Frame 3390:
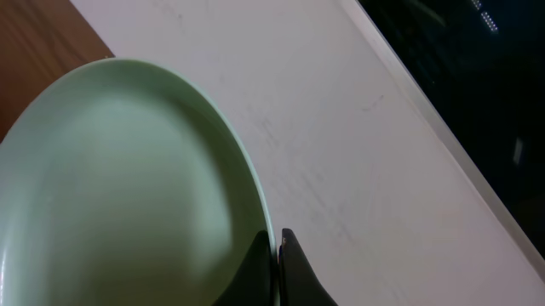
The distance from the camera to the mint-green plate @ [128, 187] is 14.0 centimetres.
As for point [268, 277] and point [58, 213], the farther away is point [58, 213].
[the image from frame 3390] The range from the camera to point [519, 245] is 48.4 centimetres.
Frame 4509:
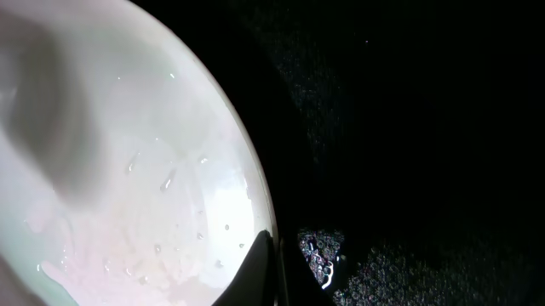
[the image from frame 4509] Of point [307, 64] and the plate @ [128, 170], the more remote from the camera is the plate @ [128, 170].
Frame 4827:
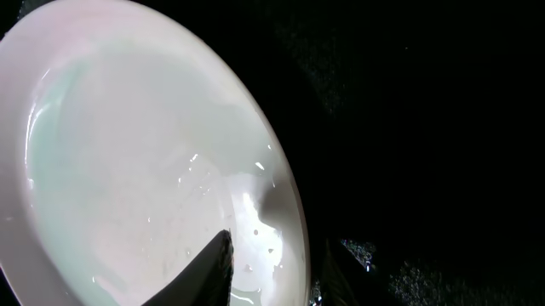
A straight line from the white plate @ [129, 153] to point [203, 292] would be 8.6 centimetres long.
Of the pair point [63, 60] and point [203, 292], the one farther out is point [63, 60].
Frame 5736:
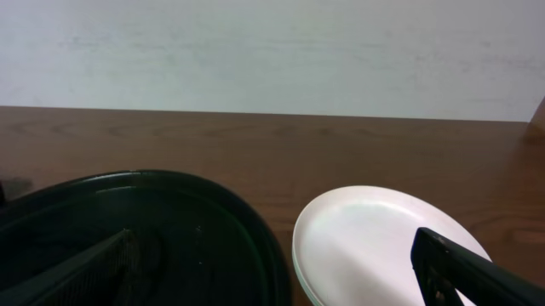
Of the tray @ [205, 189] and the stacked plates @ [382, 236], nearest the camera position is the stacked plates.
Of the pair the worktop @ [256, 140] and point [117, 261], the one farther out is the worktop @ [256, 140].
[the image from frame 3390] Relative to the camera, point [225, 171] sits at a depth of 13.0 centimetres.
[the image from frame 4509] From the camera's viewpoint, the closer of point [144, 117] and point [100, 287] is point [144, 117].
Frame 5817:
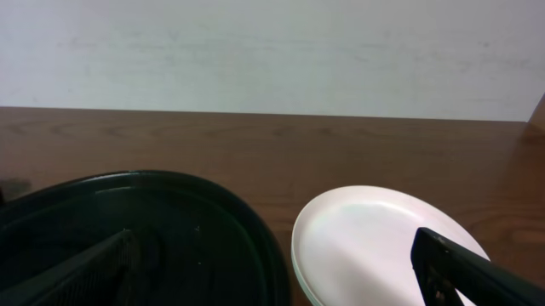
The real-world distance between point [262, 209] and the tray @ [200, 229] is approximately 8.2 centimetres.
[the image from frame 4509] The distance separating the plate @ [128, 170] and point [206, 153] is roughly 4.0 centimetres.
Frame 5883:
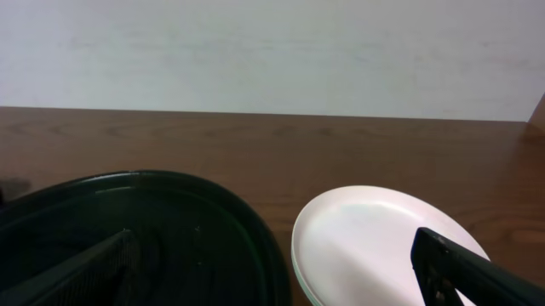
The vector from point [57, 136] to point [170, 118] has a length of 20.5 centimetres.
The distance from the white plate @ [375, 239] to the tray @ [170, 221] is 23.8 centimetres.
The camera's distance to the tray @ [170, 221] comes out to 32.9 centimetres.
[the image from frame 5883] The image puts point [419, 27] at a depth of 52.5 centimetres.
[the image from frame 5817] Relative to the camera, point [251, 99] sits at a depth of 60.9 centimetres.
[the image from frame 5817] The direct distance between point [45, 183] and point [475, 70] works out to 79.3 centimetres.
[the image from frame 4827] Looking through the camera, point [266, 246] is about 10.4 centimetres away.
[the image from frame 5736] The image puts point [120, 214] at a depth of 33.6 centimetres.
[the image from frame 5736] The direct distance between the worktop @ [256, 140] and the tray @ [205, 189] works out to 17.5 centimetres.
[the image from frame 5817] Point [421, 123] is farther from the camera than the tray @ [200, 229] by 28.3 centimetres.
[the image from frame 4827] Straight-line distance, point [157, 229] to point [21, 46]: 10.6 centimetres.
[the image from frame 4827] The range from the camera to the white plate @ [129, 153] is 12.4 centimetres.
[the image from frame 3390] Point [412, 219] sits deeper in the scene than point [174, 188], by 35.0 centimetres.
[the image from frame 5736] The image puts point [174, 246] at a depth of 29.7 centimetres.
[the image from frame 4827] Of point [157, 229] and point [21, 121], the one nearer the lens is point [157, 229].
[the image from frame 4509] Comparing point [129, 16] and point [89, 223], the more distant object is point [89, 223].
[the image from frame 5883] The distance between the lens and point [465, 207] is 36.8 centimetres.
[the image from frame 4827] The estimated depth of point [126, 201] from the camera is 13.0 centimetres.
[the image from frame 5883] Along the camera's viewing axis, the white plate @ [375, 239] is 31.0 centimetres out.
